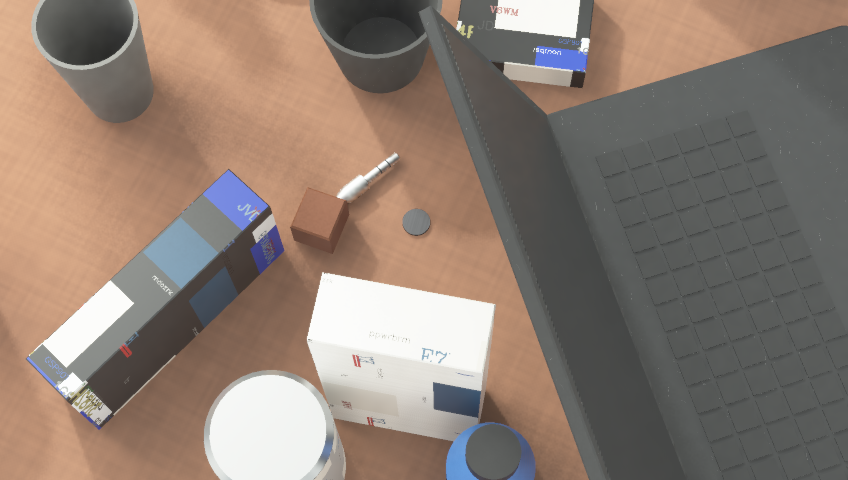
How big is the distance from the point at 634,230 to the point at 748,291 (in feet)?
0.28

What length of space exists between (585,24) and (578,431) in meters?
0.37

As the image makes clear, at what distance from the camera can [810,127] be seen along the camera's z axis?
94.9 centimetres

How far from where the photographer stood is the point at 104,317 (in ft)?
2.74

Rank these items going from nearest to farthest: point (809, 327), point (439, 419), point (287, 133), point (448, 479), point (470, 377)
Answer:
point (470, 377) < point (448, 479) < point (439, 419) < point (809, 327) < point (287, 133)

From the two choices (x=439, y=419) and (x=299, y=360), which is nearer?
(x=439, y=419)

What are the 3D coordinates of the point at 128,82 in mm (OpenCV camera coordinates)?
(-195, -104, 915)

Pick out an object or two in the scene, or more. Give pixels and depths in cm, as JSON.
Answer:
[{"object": "block", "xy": [320, 220], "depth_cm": 91.3}, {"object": "coin", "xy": [416, 222], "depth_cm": 94.0}]

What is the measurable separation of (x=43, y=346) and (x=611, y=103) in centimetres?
41.1

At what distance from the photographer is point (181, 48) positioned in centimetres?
98.9

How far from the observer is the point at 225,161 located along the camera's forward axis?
3.146ft

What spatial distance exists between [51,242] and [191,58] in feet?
0.54

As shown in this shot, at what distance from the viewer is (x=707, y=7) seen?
3.264 ft

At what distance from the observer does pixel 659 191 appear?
934 mm

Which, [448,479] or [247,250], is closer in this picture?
[448,479]

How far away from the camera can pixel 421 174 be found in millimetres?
954

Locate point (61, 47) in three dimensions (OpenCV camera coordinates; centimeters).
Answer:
(-24.2, -12.8, 92.4)

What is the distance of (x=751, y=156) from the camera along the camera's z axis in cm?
94.1
